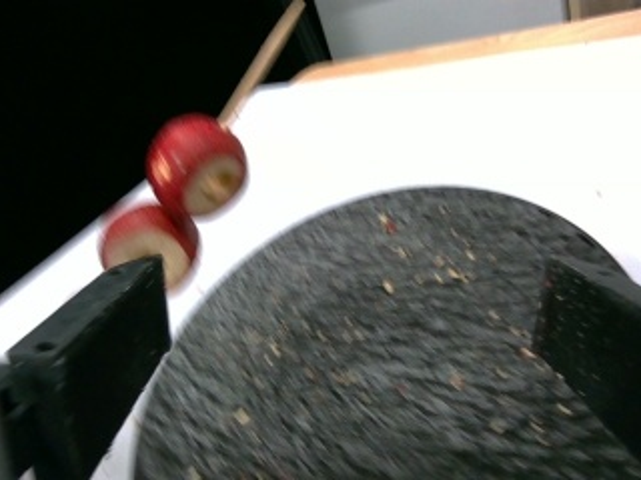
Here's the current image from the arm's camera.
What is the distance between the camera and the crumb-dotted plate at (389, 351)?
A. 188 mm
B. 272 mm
A
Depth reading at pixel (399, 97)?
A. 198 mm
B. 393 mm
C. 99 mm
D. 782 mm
B
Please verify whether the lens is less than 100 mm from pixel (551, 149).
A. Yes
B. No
B
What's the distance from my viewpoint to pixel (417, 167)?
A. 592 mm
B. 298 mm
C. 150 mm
B
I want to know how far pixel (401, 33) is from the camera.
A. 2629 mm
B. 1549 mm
B
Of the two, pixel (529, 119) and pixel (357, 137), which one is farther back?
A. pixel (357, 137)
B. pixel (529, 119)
A
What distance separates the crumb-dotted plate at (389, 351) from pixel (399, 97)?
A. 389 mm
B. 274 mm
B
